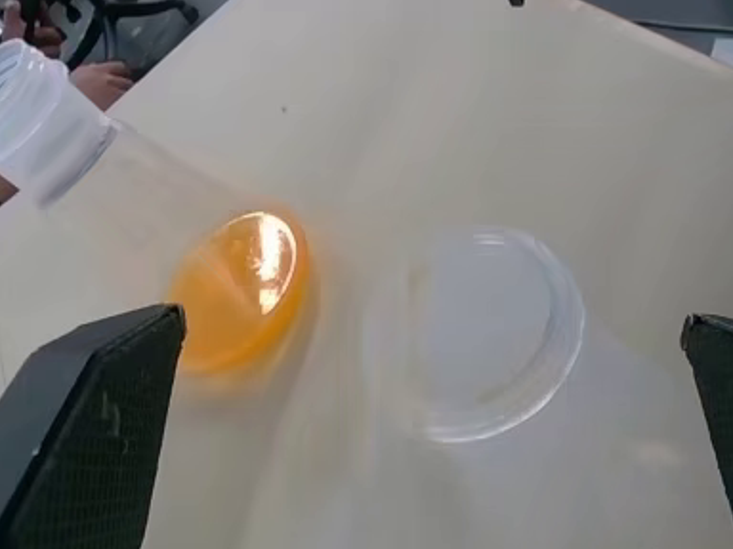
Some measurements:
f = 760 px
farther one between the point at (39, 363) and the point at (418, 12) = The point at (418, 12).
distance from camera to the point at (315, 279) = 38.2 cm.
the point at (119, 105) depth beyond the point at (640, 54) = 27.3 cm.
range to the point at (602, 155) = 32.9 cm.
